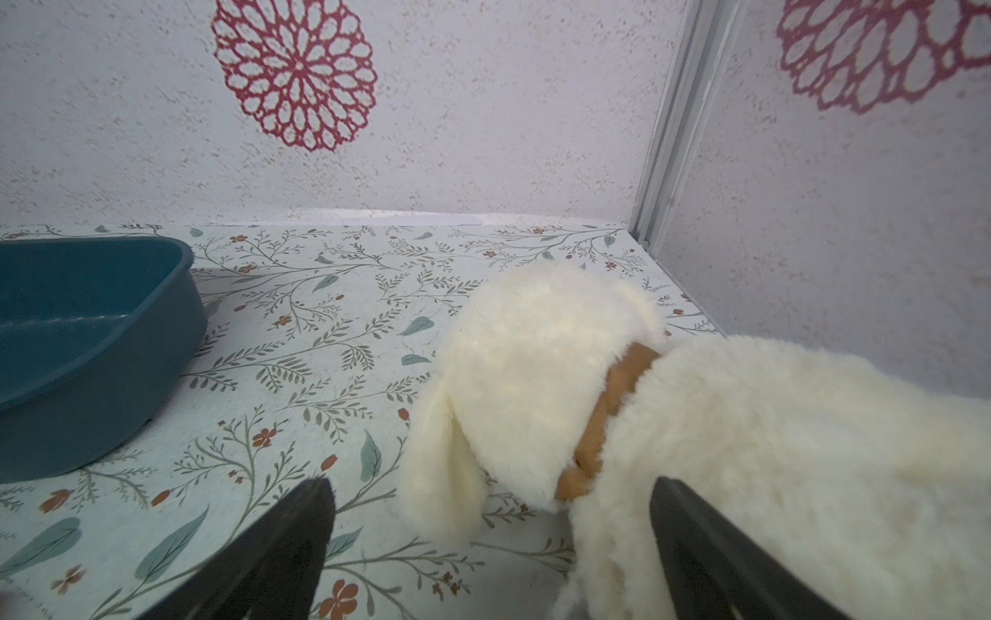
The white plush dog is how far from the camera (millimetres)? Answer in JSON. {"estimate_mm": 100}
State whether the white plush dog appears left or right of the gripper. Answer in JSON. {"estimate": "right"}
